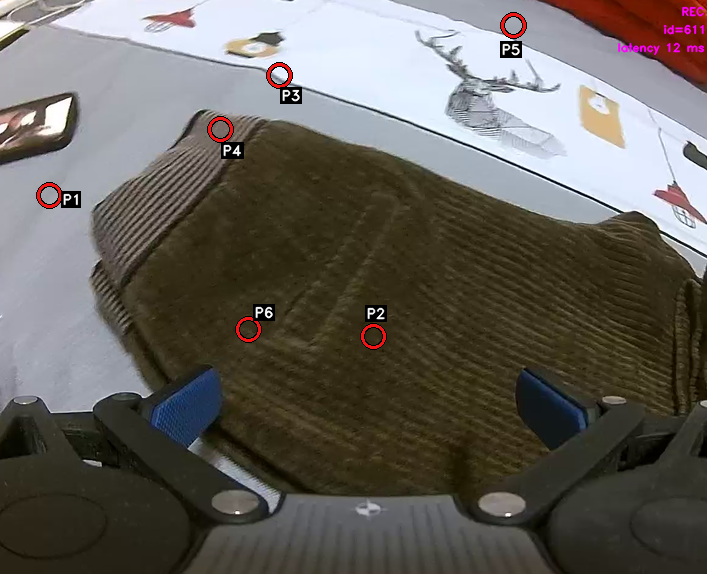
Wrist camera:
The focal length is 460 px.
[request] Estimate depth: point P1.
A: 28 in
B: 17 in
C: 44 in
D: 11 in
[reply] D
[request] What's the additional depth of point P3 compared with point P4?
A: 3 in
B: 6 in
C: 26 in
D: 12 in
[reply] B
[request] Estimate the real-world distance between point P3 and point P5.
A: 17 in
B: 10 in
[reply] A
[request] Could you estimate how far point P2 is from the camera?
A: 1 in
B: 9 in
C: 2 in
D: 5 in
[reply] B
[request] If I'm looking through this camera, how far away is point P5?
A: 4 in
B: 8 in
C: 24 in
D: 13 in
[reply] C
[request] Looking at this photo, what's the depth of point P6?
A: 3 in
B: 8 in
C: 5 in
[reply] B
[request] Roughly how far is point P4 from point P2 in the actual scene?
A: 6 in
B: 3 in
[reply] A
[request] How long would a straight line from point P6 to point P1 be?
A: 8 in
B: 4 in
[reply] A
